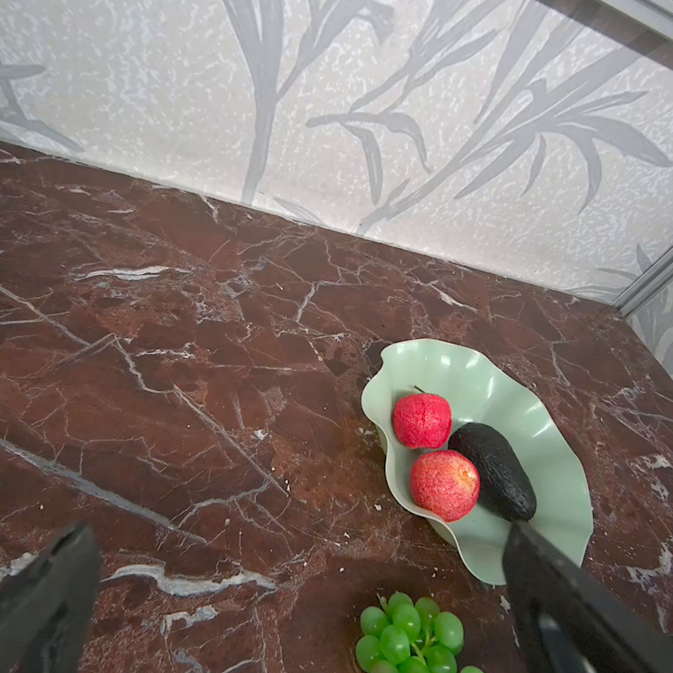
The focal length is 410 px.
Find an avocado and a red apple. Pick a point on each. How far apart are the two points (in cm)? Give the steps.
Avocado: at (506, 490), depth ≈ 37.5 cm
Red apple: at (445, 477), depth ≈ 35.7 cm
Gap in the image plane ≈ 6.5 cm
Depth gap = 37.5 − 35.7 = 1.8 cm
Total distance = √(gap in the image plane² + depth gap²) = √(6.5² + 1.8²) = 6.7 cm
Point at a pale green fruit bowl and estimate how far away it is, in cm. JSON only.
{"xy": [449, 370], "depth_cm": 46.4}
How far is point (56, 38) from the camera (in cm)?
50.1
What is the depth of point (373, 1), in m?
0.504
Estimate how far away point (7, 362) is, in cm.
34.9
